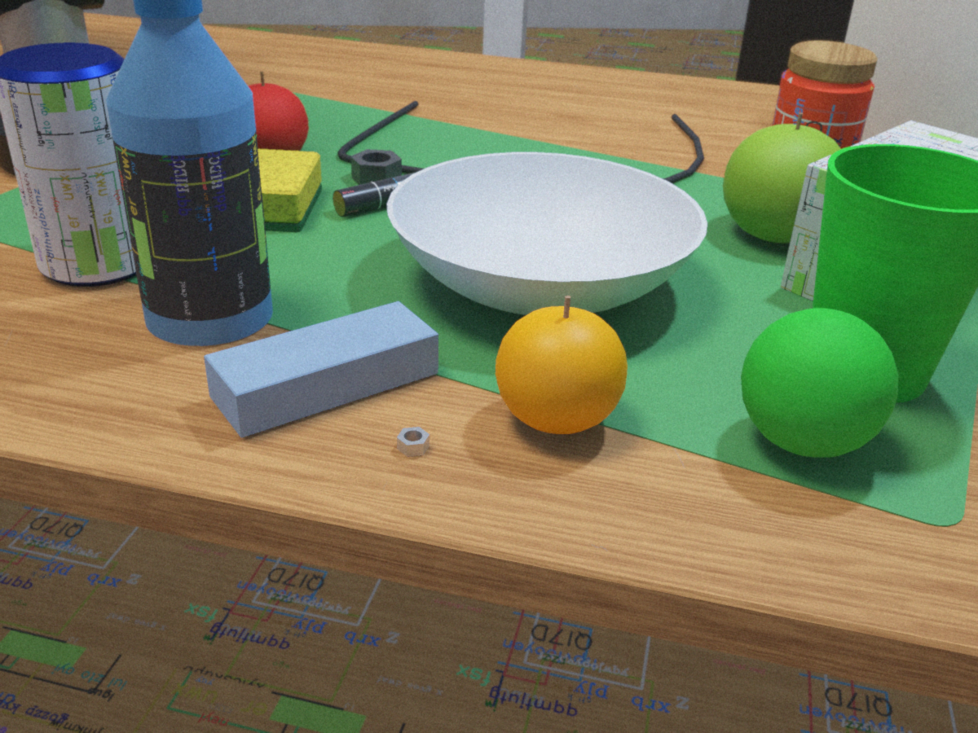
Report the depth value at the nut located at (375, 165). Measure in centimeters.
approx. 68.3 centimeters
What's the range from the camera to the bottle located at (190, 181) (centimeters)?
approx. 45.5 centimeters
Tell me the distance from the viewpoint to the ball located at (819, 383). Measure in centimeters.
approx. 40.1 centimeters
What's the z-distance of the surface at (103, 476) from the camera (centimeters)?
approx. 41.5 centimeters
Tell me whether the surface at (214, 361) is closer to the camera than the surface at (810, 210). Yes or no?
yes
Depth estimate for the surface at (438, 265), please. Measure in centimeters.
approx. 50.1 centimeters
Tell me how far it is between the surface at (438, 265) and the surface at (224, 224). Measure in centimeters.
approx. 10.8 centimeters
